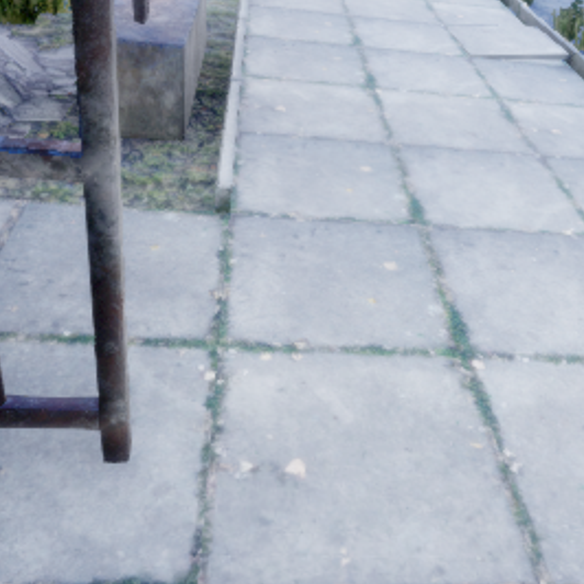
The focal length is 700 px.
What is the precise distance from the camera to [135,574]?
6.72ft

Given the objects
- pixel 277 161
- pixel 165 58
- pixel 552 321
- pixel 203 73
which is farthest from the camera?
pixel 203 73

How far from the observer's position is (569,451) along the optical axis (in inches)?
98.9

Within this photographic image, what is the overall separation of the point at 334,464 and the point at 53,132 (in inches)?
108

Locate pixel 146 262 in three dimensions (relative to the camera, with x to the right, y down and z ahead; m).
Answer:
(-0.64, -0.15, 3.19)

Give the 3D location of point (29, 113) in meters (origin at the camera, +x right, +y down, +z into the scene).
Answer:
(-1.57, -1.11, 4.28)

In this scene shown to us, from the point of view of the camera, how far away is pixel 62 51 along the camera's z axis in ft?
17.0

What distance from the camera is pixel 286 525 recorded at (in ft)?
7.21

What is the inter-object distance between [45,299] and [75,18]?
1.67 m

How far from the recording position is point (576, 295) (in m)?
3.28

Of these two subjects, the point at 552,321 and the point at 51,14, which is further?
the point at 51,14

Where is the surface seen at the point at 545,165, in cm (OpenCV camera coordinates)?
(166, -84, 441)

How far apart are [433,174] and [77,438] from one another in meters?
2.63

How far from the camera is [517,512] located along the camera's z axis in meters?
2.29

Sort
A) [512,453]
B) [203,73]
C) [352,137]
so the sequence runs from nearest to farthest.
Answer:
[512,453] → [352,137] → [203,73]

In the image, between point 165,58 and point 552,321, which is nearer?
point 552,321

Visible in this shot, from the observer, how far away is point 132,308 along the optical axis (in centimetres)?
294

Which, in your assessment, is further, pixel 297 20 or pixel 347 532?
pixel 297 20

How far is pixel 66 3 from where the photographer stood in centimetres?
617

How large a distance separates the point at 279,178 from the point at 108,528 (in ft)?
7.42

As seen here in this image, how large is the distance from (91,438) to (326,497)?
2.59 ft

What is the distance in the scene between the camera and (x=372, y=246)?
11.3 ft

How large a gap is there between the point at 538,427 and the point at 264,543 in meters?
1.11
